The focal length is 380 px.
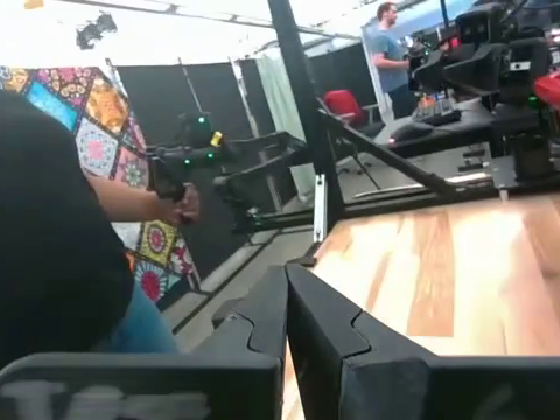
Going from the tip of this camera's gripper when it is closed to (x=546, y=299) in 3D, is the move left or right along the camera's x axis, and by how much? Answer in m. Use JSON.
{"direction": "right", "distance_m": 0.269}

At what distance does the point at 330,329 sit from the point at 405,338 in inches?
0.49

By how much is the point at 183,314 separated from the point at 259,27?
330.5 centimetres

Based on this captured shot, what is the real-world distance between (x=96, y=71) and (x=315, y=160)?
219.8 cm

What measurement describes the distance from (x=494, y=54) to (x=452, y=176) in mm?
313

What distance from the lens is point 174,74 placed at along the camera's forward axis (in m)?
3.062

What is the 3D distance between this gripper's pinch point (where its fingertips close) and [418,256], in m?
0.510

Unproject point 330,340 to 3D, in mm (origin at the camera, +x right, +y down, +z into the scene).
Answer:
(9, 23, 66)

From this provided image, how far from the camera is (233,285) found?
291.3 cm

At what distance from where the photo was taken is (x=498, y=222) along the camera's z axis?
609 millimetres

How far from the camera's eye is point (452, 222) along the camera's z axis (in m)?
0.660

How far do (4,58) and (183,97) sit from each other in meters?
1.367

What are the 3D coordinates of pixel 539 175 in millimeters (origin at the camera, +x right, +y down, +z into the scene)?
(441, -59, 678)

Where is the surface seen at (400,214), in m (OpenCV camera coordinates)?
(0.236, 0.008, 0.769)

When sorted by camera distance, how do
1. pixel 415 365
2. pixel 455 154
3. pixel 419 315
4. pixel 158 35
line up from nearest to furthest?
pixel 415 365, pixel 419 315, pixel 455 154, pixel 158 35

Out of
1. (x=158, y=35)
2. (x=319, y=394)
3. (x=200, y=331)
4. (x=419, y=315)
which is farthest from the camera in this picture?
(x=158, y=35)

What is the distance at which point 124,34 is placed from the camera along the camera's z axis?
2.748m

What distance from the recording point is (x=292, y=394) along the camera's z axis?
0.370 m

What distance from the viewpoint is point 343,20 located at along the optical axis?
4.378 metres

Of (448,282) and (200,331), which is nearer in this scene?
(448,282)

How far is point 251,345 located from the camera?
6.0cm

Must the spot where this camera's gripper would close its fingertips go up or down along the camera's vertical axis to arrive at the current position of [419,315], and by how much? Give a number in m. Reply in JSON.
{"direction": "down", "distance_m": 0.099}

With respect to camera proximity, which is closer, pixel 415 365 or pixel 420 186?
pixel 415 365

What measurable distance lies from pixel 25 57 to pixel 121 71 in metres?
0.658

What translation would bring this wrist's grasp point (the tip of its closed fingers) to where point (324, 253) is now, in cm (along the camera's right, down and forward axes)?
(7.7, 5.9, 57.7)

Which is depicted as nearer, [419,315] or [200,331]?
[419,315]

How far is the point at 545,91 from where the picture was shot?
1.341ft
